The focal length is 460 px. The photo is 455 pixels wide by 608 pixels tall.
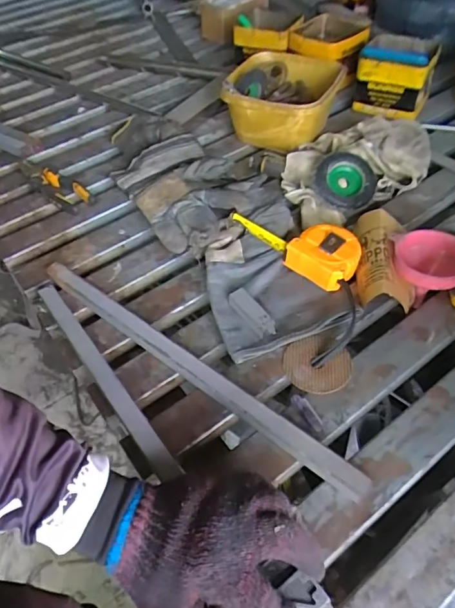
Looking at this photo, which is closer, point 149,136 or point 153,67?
point 149,136

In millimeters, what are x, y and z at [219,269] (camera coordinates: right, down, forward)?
(-10, -43, 568)

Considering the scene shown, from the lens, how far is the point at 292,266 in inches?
22.41

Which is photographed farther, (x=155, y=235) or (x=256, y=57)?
(x=256, y=57)

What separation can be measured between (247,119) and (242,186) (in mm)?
172

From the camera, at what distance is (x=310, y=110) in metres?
0.669

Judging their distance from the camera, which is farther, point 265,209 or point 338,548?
point 265,209

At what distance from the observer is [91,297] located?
0.562 meters

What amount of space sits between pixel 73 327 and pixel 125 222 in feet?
0.644

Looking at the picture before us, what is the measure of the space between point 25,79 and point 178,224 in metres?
0.611

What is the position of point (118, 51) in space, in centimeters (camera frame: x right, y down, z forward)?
(-24.4, -56.3, 102.9)

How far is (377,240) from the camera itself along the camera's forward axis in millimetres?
553

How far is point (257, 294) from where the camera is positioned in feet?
1.836

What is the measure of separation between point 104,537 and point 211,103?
726 mm

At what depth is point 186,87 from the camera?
903 millimetres

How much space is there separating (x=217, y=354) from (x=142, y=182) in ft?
1.069

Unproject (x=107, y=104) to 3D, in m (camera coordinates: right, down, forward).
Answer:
(-0.227, -0.377, 0.873)

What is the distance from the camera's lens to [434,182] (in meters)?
0.674

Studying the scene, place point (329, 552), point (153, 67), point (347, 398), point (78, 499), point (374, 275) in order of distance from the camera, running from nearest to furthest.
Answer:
point (78, 499), point (329, 552), point (347, 398), point (374, 275), point (153, 67)

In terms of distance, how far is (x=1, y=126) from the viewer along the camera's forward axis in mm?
822

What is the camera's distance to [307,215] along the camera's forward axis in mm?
655

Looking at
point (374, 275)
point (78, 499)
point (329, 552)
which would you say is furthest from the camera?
point (374, 275)

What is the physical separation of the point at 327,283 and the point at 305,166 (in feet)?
0.689
